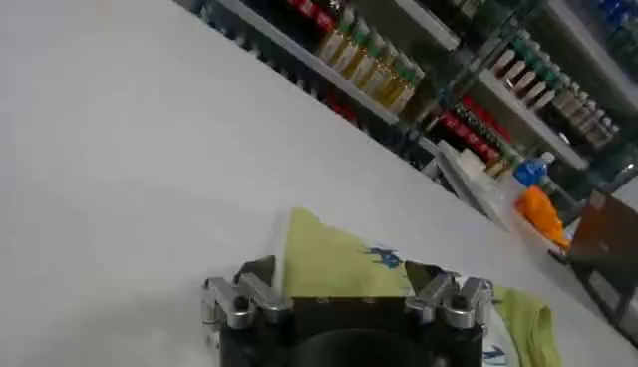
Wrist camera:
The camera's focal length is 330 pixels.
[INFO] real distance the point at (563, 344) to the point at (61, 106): 60.8 centimetres.
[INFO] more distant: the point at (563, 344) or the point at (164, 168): The point at (563, 344).
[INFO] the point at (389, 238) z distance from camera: 34.3 centimetres.
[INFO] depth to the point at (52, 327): 13.0 centimetres.
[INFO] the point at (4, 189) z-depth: 15.1 centimetres.
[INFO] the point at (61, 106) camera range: 20.4 centimetres.
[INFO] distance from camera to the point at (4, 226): 14.1 centimetres.
